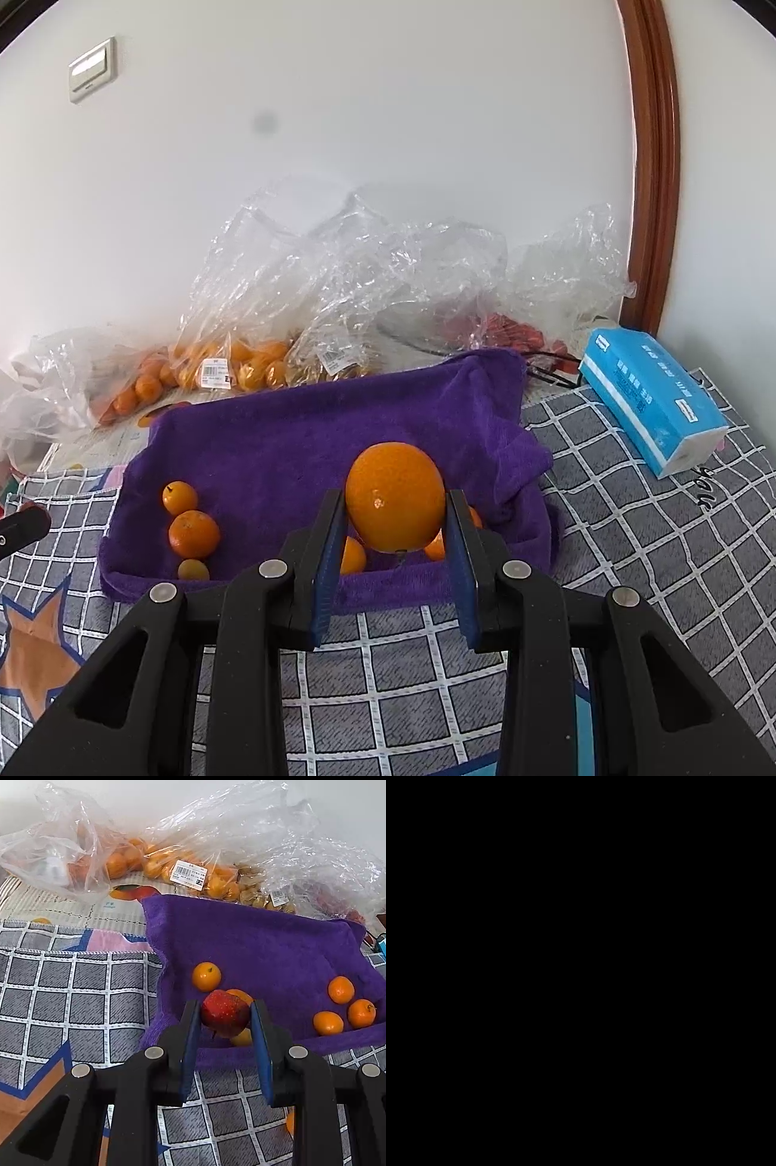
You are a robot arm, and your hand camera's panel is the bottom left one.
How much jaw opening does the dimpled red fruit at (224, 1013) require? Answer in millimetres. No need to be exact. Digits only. 24
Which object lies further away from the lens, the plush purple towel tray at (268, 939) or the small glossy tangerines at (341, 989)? plush purple towel tray
